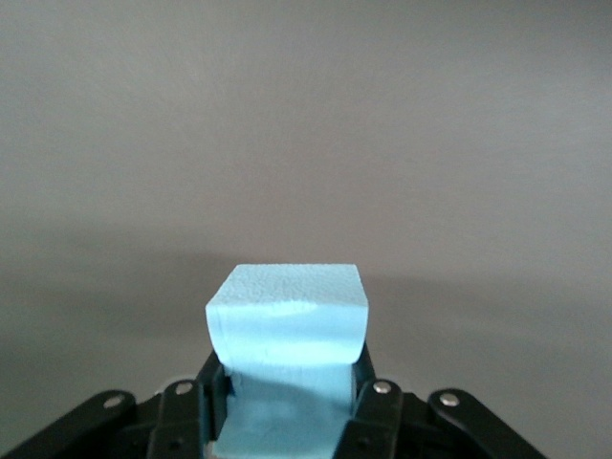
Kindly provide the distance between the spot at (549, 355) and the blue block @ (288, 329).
300 millimetres
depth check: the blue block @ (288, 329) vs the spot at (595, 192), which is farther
The spot at (595, 192)
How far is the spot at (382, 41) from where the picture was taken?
285 millimetres
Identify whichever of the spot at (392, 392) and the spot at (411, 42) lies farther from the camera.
The spot at (411, 42)
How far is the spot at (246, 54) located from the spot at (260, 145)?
71 millimetres
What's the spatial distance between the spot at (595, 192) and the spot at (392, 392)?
292 millimetres
